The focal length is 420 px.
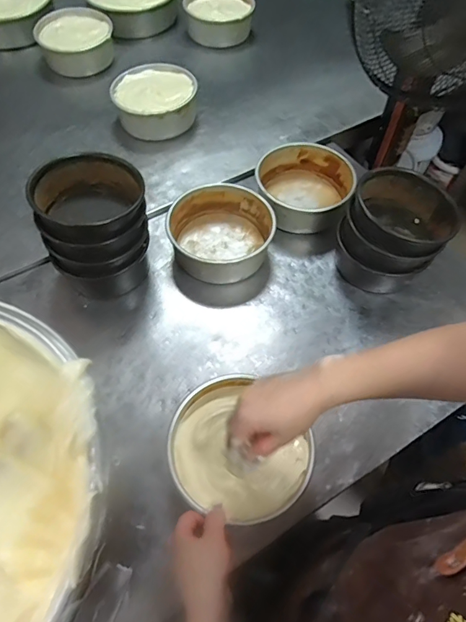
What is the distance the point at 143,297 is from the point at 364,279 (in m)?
0.402

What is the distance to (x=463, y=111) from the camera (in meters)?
0.931

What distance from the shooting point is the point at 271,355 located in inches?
27.04

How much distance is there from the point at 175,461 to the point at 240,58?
1028 mm

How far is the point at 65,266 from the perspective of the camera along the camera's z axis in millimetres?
669

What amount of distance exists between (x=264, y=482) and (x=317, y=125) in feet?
2.638

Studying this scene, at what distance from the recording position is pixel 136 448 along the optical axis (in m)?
0.600

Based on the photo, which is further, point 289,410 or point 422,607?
point 289,410

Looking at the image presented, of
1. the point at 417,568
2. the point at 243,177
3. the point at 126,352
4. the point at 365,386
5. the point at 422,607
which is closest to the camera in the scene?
the point at 422,607

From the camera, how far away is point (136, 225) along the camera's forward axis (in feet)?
2.221

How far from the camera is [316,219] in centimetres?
81.3

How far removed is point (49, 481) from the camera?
43.4 centimetres

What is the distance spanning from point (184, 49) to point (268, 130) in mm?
374

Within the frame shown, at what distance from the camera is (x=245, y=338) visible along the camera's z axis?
70.1 cm

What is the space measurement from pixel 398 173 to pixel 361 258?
6.16 inches

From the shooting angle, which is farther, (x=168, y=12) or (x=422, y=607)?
(x=168, y=12)

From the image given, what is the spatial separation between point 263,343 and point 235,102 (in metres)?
0.626

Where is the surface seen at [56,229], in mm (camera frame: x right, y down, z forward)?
(-265, -122, 632)

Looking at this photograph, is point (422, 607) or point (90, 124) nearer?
point (422, 607)

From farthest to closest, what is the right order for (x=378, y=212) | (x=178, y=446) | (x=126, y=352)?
(x=378, y=212)
(x=126, y=352)
(x=178, y=446)

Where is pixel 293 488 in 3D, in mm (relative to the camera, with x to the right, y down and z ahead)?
(75, 222, 525)

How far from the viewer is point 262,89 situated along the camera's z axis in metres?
1.036

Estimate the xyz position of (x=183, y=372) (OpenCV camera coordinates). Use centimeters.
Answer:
(-7.9, 9.8, 67.0)
